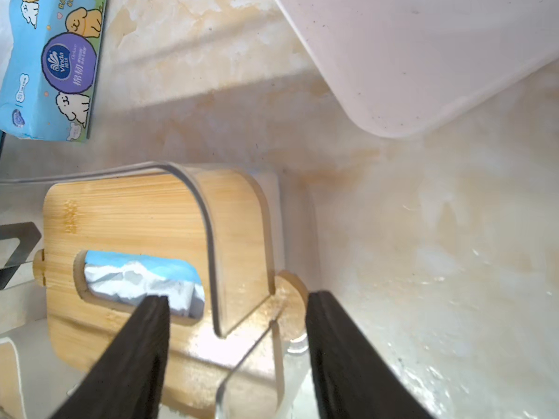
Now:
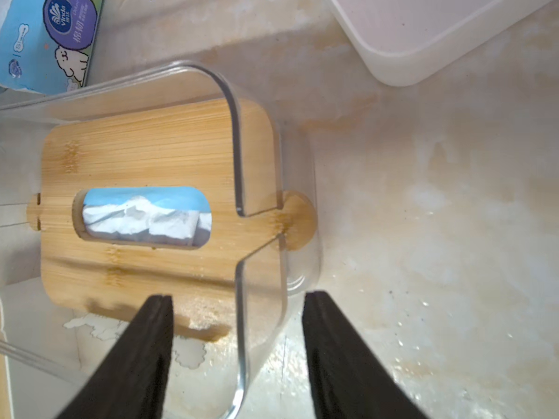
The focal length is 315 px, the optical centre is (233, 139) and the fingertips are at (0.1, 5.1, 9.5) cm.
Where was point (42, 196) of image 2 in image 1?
[45, 253]
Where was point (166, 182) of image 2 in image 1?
[159, 252]
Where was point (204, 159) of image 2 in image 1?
[194, 233]
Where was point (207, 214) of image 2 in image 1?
[201, 288]
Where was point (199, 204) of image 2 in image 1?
[193, 276]
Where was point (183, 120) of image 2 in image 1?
[172, 190]
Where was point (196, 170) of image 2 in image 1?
[186, 244]
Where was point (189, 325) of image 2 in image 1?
[187, 403]
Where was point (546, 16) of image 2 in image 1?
out of view
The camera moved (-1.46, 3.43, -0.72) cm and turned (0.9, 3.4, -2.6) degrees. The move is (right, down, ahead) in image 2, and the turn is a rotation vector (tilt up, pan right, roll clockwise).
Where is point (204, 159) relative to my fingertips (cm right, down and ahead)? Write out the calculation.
Same point in image 1: (194, 233)
Lens distortion: small
With the camera's turn undone = (194, 233) rotated by (-0.9, -3.4, 2.6) degrees = (170, 237)
Parallax in y = 237 − 159 = 78 px
Pixels from centre = 237 − 139 = 98 px
Depth = (focal length × move down − pixels from centre × move ahead) ÷ parallax = (315 × 3.43 − 98 × (-0.72)) ÷ 78 = (1080.45 − (-70.56)) ÷ 78 = 1151.01 ÷ 78 = 14.8 cm
Right of the camera = (x − centre x) × depth ÷ focal length = (204 − 233) × 14.8 ÷ 315 = -1.4 cm
Down from the camera = (y − centre y) × depth ÷ focal length = (159 − 139) × 14.8 ÷ 315 = 0.9 cm
From the fingertips = (right, down, depth) − fingertips = (-1.4, 0.9, 14.8) − (0.1, 5.1, 9.5) = (-1.5, -4.2, 5.3) cm
If I closed now, would that point be between the fingertips? no
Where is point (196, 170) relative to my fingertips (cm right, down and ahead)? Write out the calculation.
Same point in image 1: (186, 244)
Lens distortion: small
With the camera's turn undone = (186, 244) rotated by (-0.9, -3.4, 2.6) degrees = (161, 248)
Parallax in y = 248 − 170 = 78 px
Pixels from centre = 248 − 139 = 109 px
Depth = (focal length × move down − pixels from centre × move ahead) ÷ parallax = (315 × 3.43 − 109 × (-0.72)) ÷ 78 = (1080.45 − (-78.48)) ÷ 78 = 1158.93 ÷ 78 = 14.9 cm
Right of the camera = (x − centre x) × depth ÷ focal length = (196 − 233) × 14.9 ÷ 315 = -1.8 cm
Down from the camera = (y − centre y) × depth ÷ focal length = (170 − 139) × 14.9 ÷ 315 = 1.5 cm
From the fingertips = (right, down, depth) − fingertips = (-1.8, 1.5, 14.9) − (0.1, 5.1, 9.5) = (-1.9, -3.6, 5.4) cm
If I closed now, would that point be between the fingertips? no
